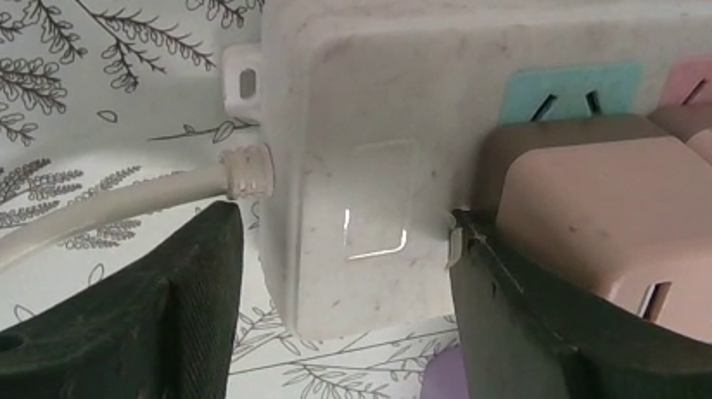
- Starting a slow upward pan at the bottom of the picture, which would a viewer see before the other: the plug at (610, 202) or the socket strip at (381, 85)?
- The plug.
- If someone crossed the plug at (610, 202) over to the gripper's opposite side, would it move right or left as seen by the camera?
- Left.
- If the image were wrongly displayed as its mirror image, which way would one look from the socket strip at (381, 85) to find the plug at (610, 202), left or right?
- Left.
